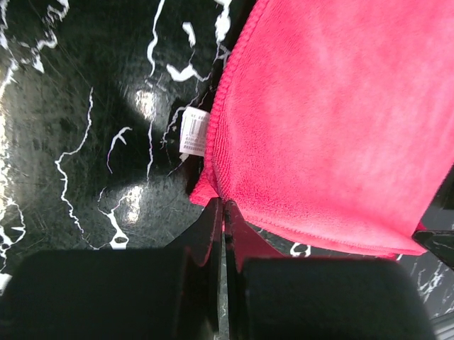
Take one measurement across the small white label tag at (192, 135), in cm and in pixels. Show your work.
Actual span ≈ 2.7 cm
Edges: (190, 153), (197, 109)
Span in the image = √((197 − 190)² + (153 − 109)²) = 45 px
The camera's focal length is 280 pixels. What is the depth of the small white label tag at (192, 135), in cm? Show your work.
Depth = focal length × actual span ÷ span in the image = 280 × 2.7 ÷ 45 = 16.8 cm
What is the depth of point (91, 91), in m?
0.136
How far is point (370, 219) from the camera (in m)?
0.255
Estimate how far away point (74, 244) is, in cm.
15.9
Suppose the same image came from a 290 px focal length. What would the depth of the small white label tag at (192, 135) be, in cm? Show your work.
Depth = focal length × actual span ÷ span in the image = 290 × 2.7 ÷ 45 = 17.4 cm
